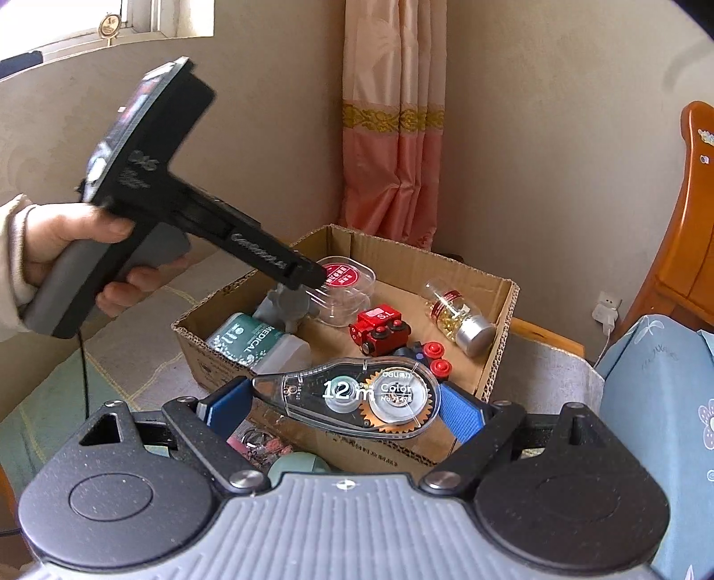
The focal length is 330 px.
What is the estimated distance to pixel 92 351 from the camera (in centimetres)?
32.4

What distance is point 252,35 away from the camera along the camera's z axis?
41.9cm

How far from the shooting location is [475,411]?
0.343ft

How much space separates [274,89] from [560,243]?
89.0 cm

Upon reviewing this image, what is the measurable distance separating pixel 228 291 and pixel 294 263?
0.473ft

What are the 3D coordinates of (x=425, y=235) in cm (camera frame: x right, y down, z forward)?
(22.1, -19.4, 87.9)

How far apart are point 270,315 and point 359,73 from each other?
0.58 metres

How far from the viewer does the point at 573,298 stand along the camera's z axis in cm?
91.6

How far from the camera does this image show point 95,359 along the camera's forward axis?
0.32 metres

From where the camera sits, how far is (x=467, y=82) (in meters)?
0.75

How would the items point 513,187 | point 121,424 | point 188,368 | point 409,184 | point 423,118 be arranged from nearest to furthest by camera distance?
1. point 121,424
2. point 188,368
3. point 423,118
4. point 409,184
5. point 513,187

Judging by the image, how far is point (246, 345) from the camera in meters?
0.28

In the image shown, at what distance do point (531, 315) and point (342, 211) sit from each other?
73.7cm

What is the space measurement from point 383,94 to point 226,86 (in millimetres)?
325

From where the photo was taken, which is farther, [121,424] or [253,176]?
[253,176]

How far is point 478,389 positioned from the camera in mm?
273

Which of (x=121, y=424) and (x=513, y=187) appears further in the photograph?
(x=513, y=187)

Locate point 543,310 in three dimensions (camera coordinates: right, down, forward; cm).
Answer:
(68.4, 1.4, 100.1)

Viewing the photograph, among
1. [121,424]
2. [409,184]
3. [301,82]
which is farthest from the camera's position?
[409,184]

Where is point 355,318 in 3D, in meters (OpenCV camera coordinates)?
(0.011, 0.013, 0.362)

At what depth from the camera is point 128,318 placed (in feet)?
1.23

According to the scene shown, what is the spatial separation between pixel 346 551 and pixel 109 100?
500 millimetres

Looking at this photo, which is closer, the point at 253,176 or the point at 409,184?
the point at 253,176
